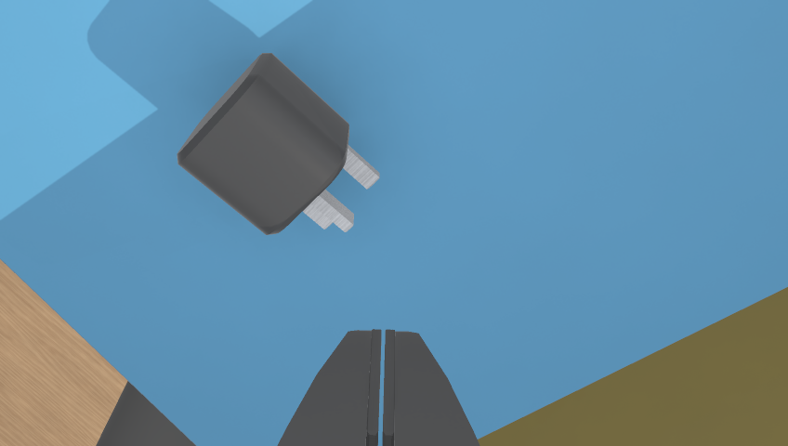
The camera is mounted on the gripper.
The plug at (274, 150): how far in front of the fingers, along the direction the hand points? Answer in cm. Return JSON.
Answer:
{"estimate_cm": 7.7}
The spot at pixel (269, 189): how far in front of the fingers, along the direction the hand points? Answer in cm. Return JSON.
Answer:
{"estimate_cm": 7.6}
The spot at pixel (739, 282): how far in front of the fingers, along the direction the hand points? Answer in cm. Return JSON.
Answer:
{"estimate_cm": 12.3}
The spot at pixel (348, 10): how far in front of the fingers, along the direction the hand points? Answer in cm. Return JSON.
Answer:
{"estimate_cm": 12.2}
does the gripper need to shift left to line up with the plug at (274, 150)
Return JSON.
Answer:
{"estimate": true}
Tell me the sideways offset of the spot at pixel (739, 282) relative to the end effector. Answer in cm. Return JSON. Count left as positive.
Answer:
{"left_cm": -13.9}
